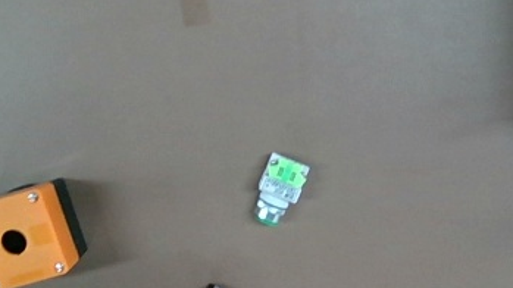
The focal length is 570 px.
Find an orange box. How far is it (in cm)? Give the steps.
Pixel: (24, 232)
Edges: (9, 193), (39, 281)
Size in the image = √((39 - 9)² + (281 - 193)²) = 93 px
True size ≈ 7.9 cm
Distance from the camera = focal length × true size / size in the image = 570 × 7.9 / 93 = 48.4 cm
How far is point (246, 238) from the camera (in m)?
0.557
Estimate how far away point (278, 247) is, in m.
0.561
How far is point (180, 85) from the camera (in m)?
0.528
